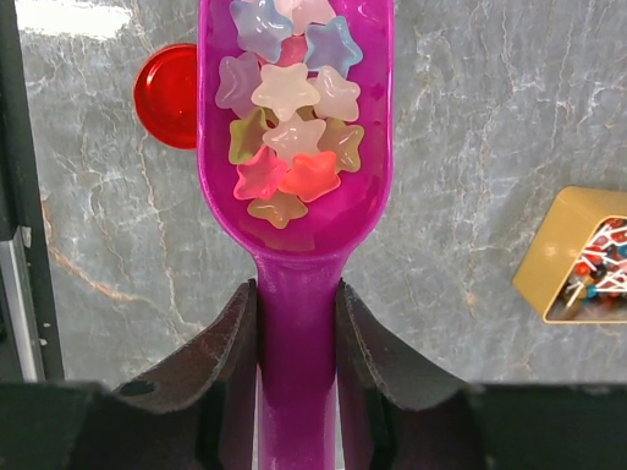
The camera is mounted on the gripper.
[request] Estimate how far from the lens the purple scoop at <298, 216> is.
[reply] 13.3 centimetres
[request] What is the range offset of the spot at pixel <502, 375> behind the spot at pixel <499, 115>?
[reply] 19.5 centimetres
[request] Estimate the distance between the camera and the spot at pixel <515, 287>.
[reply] 47.5 centimetres
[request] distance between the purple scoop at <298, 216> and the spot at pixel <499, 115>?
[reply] 28.4 centimetres
